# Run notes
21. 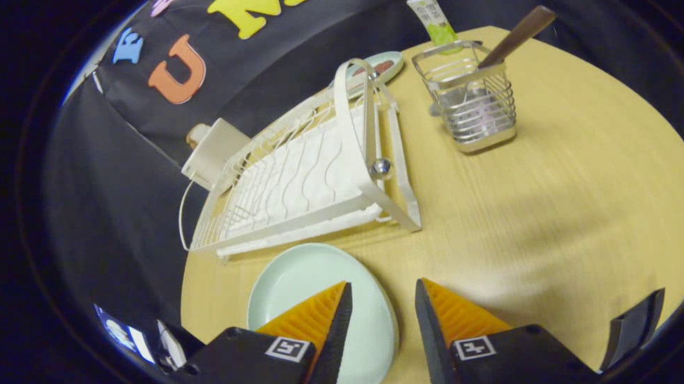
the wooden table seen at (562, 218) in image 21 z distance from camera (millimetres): 105
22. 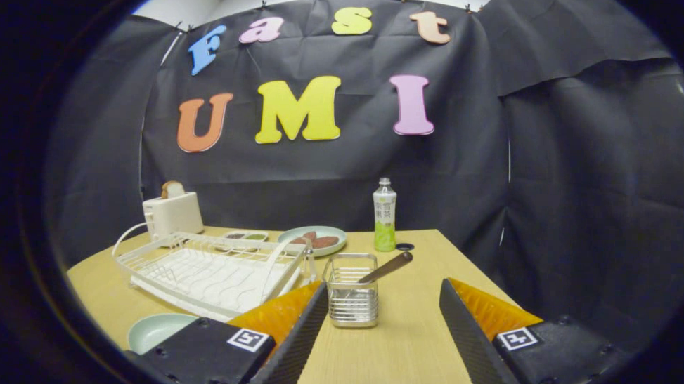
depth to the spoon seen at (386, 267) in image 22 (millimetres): 215
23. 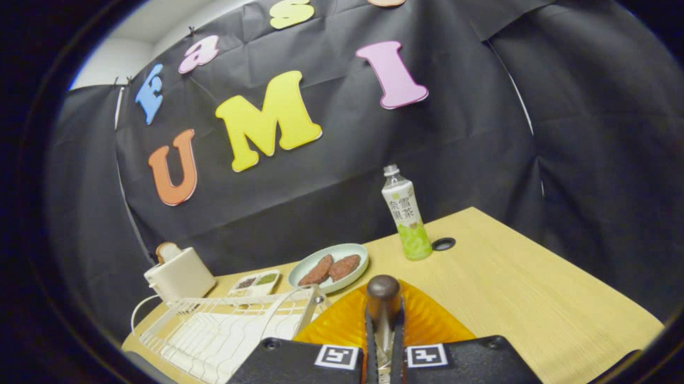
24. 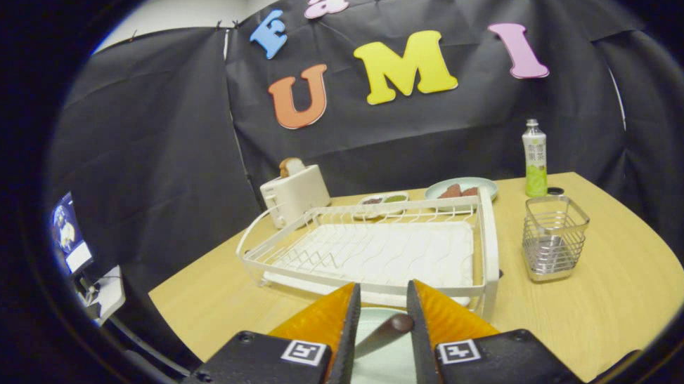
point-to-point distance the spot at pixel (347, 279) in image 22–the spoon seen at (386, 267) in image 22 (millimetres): 138
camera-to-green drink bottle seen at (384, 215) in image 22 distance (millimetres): 549
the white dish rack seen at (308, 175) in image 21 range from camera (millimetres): 345
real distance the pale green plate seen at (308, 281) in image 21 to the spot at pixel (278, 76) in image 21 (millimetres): 744
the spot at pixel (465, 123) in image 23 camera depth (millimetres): 629
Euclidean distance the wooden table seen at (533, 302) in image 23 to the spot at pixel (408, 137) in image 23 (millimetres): 610
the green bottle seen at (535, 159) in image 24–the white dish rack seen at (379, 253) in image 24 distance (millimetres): 429
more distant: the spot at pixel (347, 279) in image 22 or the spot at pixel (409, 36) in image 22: spot at pixel (409, 36) in image 22
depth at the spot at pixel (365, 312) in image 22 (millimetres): 258
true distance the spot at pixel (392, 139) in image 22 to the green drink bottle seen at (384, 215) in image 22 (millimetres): 416
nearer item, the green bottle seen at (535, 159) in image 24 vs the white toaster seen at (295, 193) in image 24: green bottle
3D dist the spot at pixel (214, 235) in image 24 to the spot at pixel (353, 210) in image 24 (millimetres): 793
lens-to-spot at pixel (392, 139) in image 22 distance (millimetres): 826
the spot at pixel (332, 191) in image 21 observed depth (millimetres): 281
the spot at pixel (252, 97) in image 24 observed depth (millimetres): 994
